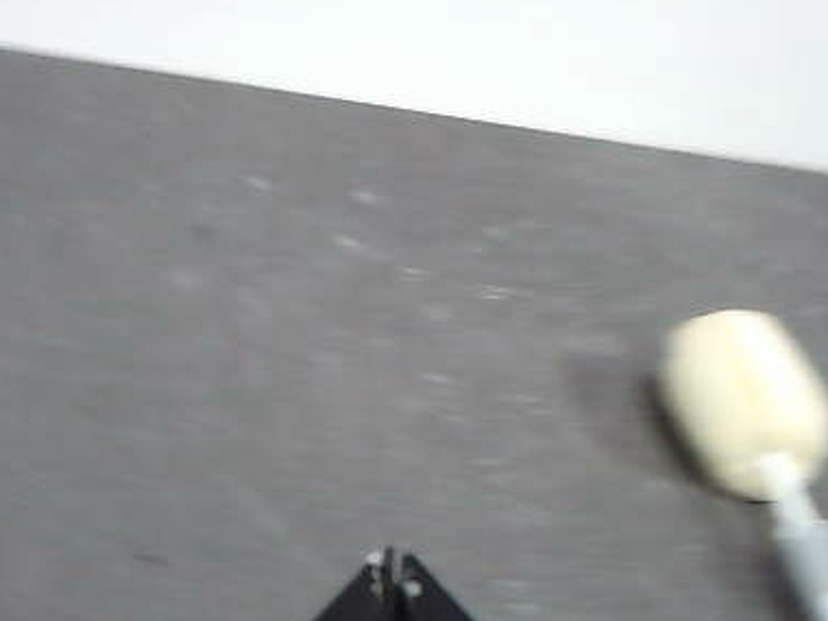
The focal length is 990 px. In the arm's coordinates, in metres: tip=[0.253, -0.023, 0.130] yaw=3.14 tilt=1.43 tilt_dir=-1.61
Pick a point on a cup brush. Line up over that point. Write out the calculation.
Cup brush: at (789, 500)
Spot straight below the gripper: below the picture
Offset right in the picture ≈ 0.173 m
Offset up in the picture ≈ 0.198 m
Picture right, in the arm's axes = (cos(yaw), sin(yaw)) = (cos(3.14), sin(3.14)) = (-1.000, 0.002)
Picture up, in the arm's axes = (-sin(yaw), cos(yaw)) = (-0.002, -1.000)
Move = offset right * picture right + offset up * picture up = 0.173 * (-1.000, 0.002) + 0.198 * (-0.002, -1.000) = (-0.173, -0.198) m
New position = tip + move = (0.253, -0.023) + (-0.173, -0.198) = (0.080, -0.221) m
Distance to move = sqrt((-0.173)^2 + (-0.198)^2) = 0.263 m
Lined up already (within 0.02 m)? 0.263 >= 0.02, so no
